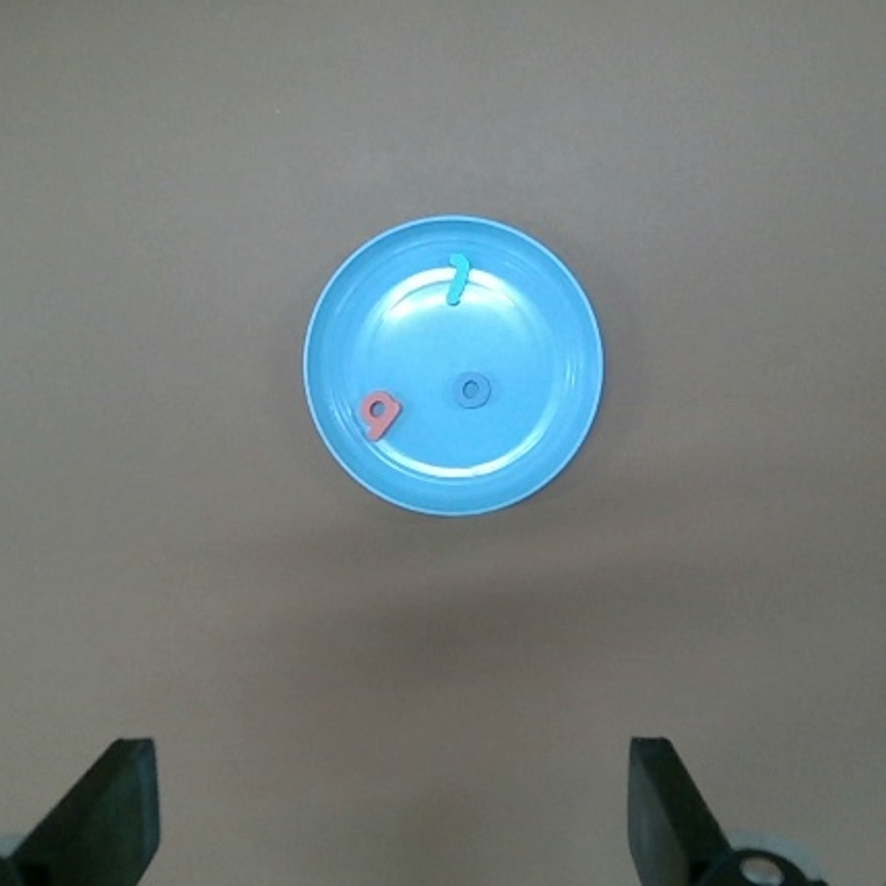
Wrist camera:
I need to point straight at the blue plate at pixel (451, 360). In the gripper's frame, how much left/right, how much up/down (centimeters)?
right: 1.3 cm / up: 9.1 cm
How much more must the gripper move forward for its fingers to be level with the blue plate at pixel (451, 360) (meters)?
approximately 0.391 m
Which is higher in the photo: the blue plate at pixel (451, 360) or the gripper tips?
the blue plate at pixel (451, 360)
